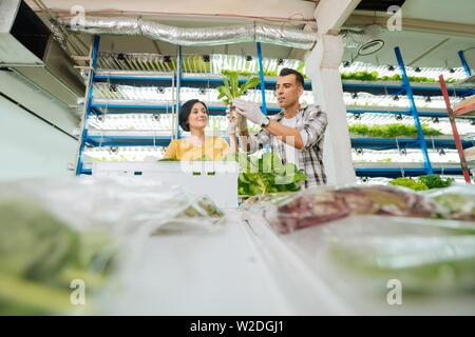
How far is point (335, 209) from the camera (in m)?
0.24
